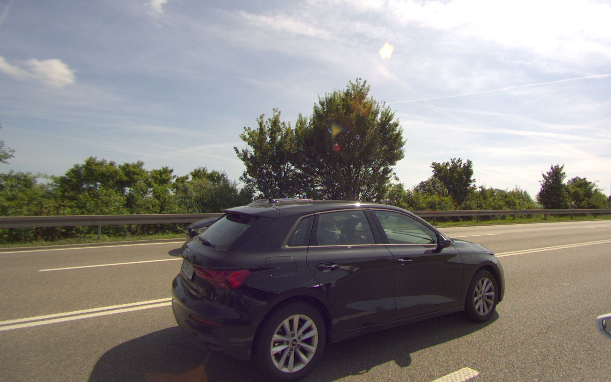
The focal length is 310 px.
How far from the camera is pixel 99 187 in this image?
12523 mm

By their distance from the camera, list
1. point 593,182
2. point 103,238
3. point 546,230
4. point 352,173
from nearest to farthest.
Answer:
point 103,238 → point 546,230 → point 352,173 → point 593,182

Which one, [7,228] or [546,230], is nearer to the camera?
[7,228]

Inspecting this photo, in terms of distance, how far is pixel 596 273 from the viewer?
6245 mm

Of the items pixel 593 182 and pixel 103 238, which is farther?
pixel 593 182

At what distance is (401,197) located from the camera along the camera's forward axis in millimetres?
20192

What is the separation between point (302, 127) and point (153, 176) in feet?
26.3

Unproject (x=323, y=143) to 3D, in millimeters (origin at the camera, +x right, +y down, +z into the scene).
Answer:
(829, -2575, 16734)

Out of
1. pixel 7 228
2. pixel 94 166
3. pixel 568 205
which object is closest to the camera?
pixel 7 228

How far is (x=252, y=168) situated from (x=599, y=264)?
43.4 feet

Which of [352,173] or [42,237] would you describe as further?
[352,173]

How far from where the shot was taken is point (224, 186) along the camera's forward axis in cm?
1517

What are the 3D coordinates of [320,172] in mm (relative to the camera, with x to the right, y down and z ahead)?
(790, -1241, 19031)

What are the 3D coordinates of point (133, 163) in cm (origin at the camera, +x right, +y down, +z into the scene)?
(-786, -127, 1410)

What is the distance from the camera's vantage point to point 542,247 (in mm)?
9492

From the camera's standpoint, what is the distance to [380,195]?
19.8 meters

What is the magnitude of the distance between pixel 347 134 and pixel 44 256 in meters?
14.1

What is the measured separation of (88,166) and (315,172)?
12184mm

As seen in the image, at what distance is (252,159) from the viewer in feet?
51.0

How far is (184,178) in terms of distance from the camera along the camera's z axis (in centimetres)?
1532

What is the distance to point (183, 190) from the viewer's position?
48.4 feet

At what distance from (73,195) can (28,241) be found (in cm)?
362

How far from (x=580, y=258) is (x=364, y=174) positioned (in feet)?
40.2
